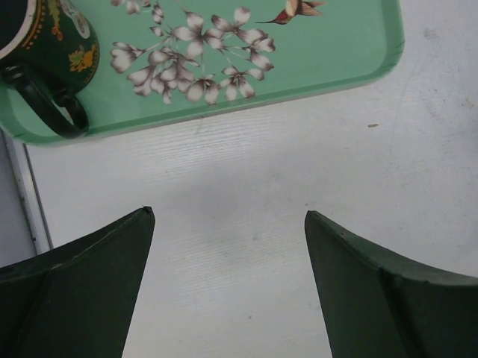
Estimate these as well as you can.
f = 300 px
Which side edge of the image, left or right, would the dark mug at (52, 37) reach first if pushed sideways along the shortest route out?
left
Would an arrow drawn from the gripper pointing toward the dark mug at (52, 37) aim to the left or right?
left
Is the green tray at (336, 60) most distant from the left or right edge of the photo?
left
